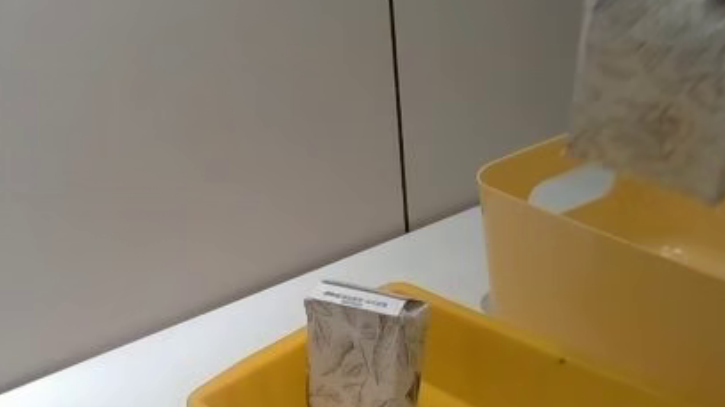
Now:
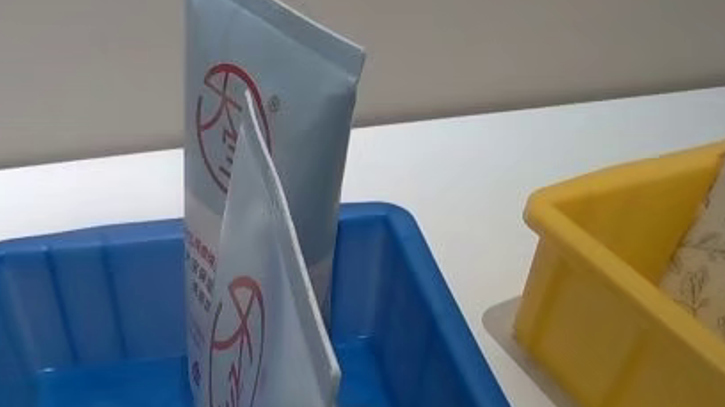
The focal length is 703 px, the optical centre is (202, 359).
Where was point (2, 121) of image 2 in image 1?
out of view
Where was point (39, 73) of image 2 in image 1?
out of view
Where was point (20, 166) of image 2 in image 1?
out of view
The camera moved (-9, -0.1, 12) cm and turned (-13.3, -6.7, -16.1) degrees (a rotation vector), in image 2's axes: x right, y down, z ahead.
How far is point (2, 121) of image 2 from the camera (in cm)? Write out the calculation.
Same point in image 1: out of view, so can't triangulate
Estimated depth ≈ 44.2 cm
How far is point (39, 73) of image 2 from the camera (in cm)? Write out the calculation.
Same point in image 1: out of view, so can't triangulate
Estimated depth ≈ 42.5 cm
